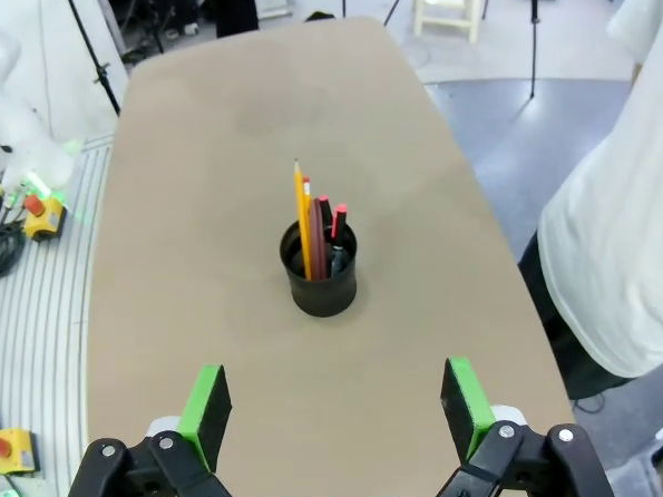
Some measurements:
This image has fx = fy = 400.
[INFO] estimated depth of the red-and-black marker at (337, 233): 443mm.
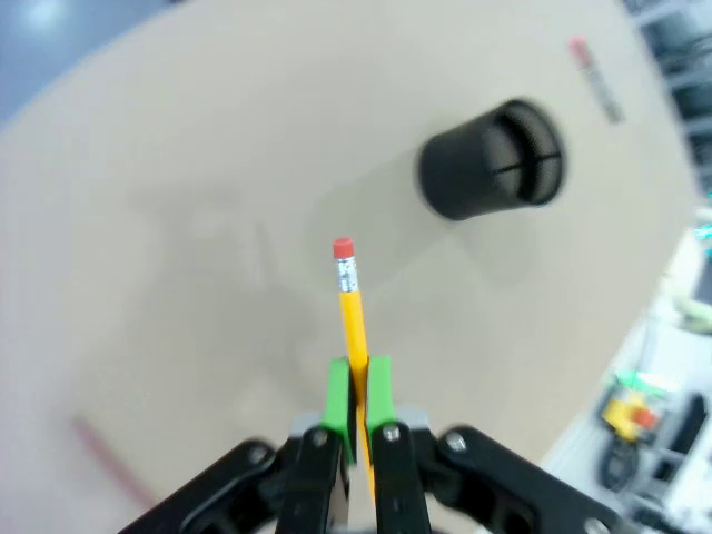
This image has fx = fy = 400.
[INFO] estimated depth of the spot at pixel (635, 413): 591mm.
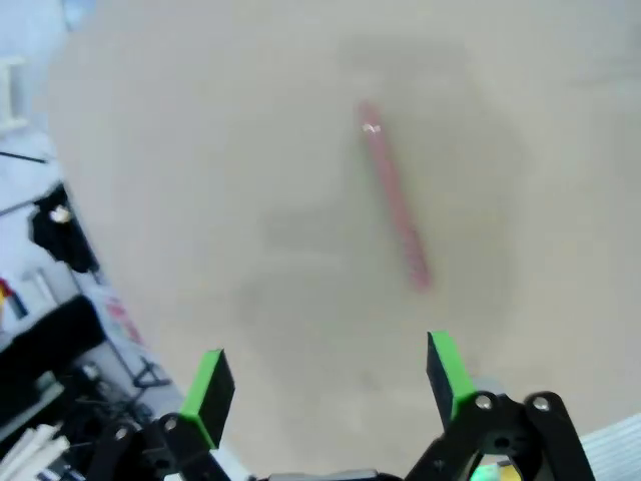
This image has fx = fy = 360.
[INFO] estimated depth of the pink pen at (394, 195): 241mm.
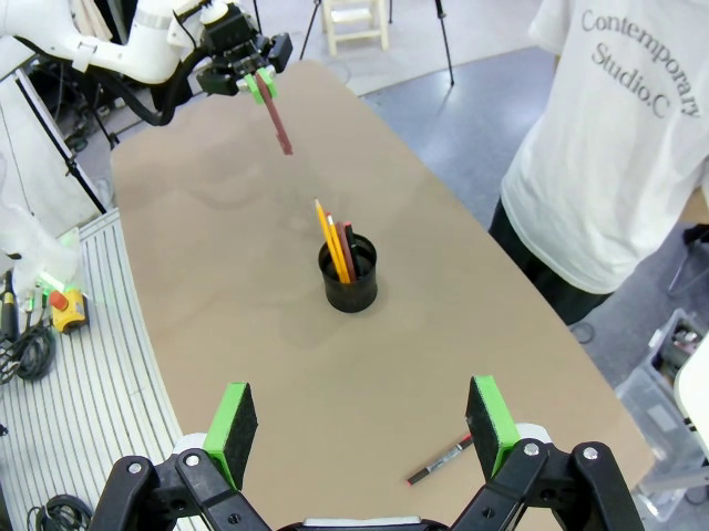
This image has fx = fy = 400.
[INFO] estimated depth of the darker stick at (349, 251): 578mm.
